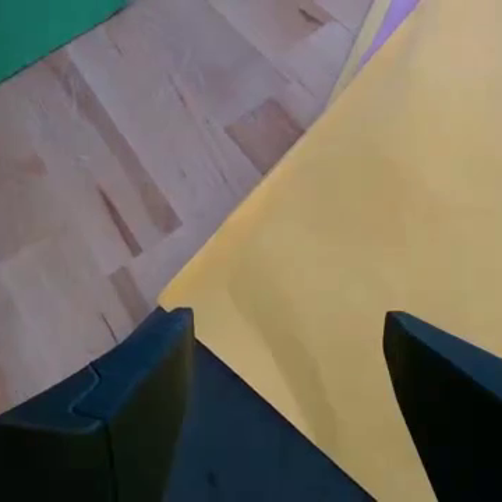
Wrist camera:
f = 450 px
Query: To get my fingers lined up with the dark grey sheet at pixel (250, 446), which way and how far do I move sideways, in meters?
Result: About 0.011 m to the left.
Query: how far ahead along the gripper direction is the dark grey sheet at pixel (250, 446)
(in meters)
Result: About 0.037 m along the axis.
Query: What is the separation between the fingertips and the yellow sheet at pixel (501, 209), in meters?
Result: About 0.125 m from the yellow sheet at pixel (501, 209).
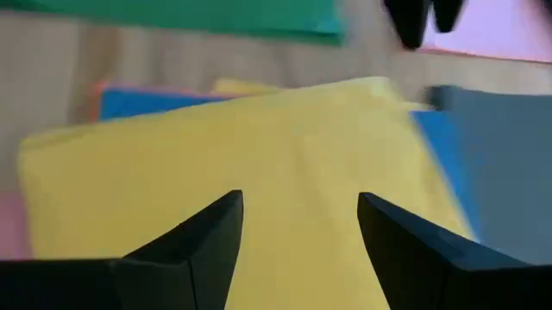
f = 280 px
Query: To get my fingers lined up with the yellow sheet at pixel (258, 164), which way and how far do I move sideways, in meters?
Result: About 0.024 m to the left.
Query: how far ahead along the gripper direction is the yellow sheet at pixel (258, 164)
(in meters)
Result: About 0.100 m along the axis.
